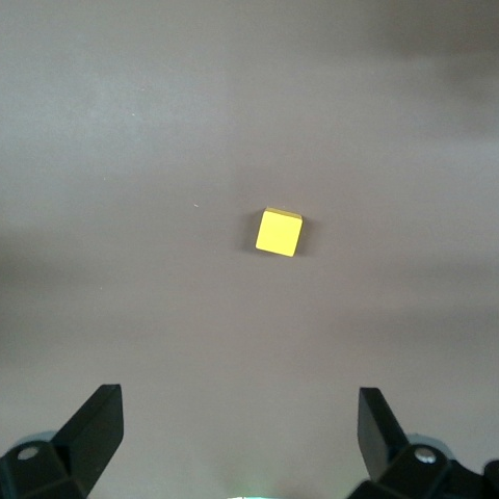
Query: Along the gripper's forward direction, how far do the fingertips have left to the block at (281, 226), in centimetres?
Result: The block at (281, 226) is 35.1 centimetres ahead.
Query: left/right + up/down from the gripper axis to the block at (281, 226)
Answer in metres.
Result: It's 0.027 metres right and 0.051 metres up in the gripper's frame.
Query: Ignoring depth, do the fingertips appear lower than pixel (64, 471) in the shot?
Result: No.
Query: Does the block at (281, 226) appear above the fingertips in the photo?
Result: Yes.
